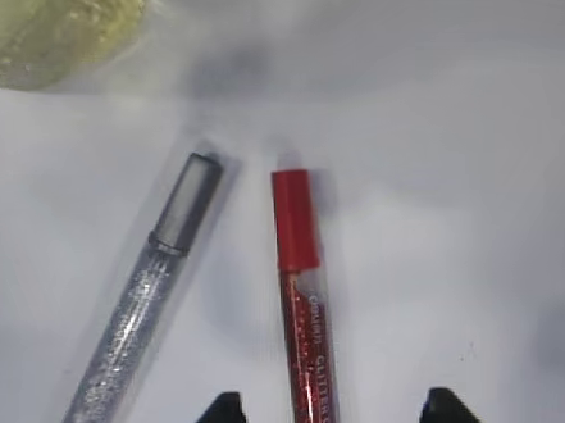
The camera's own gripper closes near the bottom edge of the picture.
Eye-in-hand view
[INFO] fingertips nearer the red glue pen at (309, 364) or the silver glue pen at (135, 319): the red glue pen
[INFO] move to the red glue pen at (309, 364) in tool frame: 0.5 cm to the left, 3.8 cm down, 7.5 cm forward
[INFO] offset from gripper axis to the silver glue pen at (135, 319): 6.2 cm to the left, 2.5 cm down
